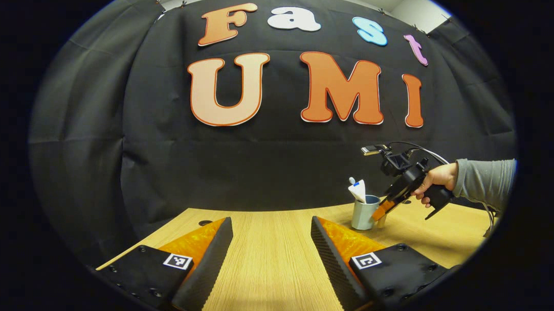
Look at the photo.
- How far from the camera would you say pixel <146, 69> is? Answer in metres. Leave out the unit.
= 0.416
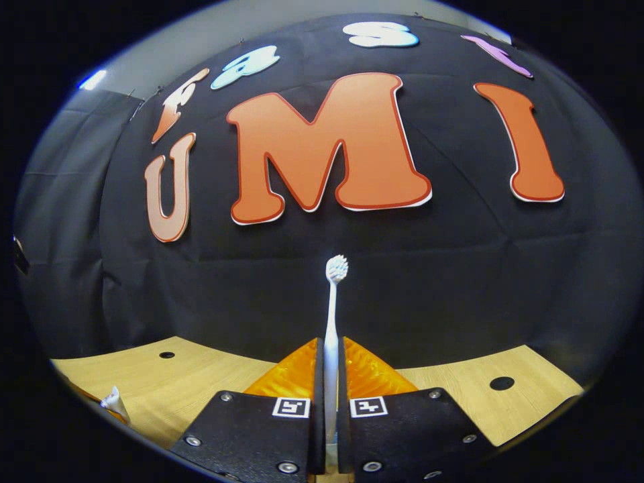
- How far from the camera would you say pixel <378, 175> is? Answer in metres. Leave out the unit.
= 0.330
